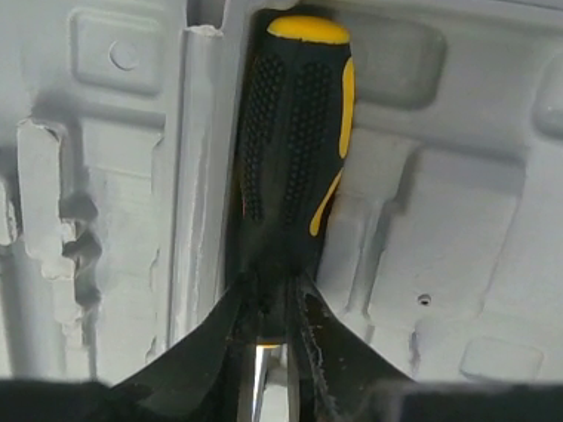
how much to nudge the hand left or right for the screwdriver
0.5 cm right

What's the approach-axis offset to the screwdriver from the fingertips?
1.3 cm

